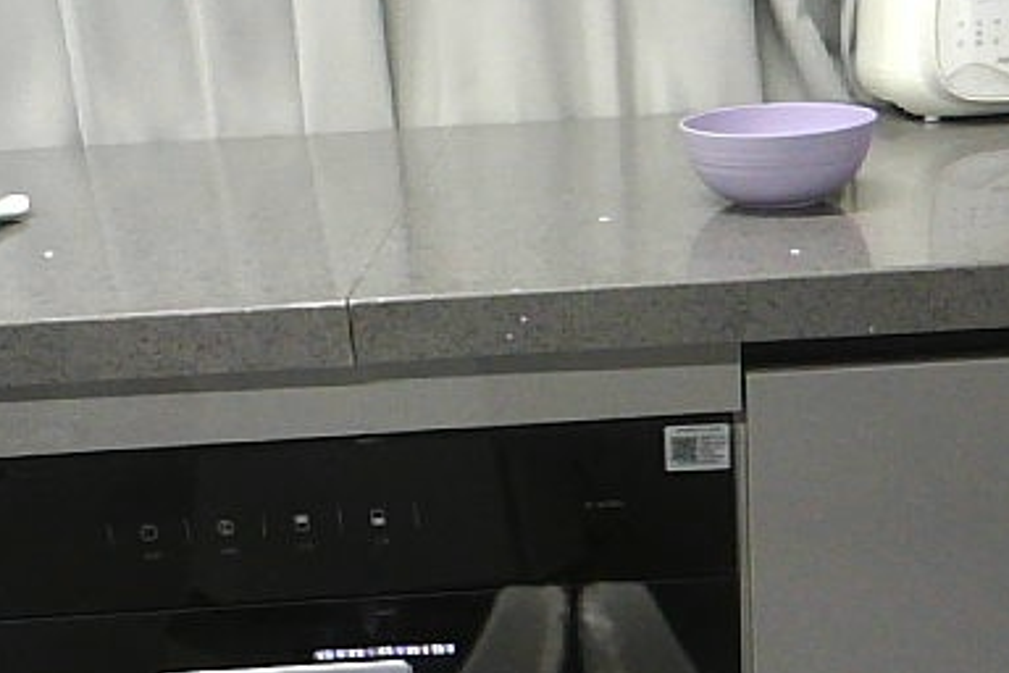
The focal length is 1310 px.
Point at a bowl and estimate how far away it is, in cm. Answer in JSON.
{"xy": [763, 153], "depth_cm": 85.2}
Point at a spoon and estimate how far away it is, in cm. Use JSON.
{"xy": [14, 206], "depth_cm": 102.9}
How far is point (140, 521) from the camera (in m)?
0.819
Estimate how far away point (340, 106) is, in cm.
136.0
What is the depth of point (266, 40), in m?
1.348
